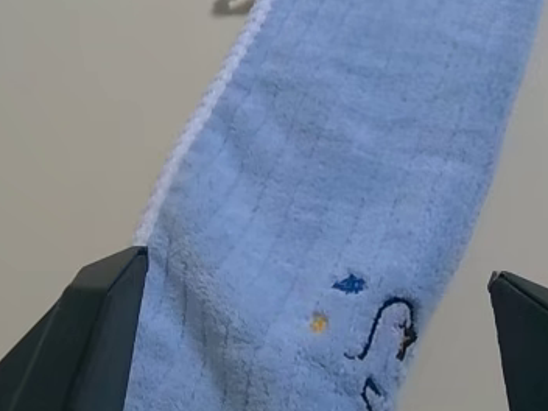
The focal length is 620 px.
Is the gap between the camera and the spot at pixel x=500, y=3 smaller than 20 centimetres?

no

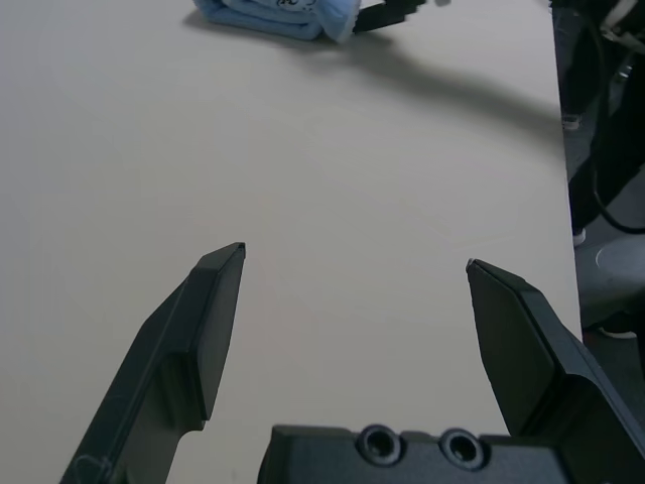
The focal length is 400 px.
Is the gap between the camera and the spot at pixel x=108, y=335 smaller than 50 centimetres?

yes

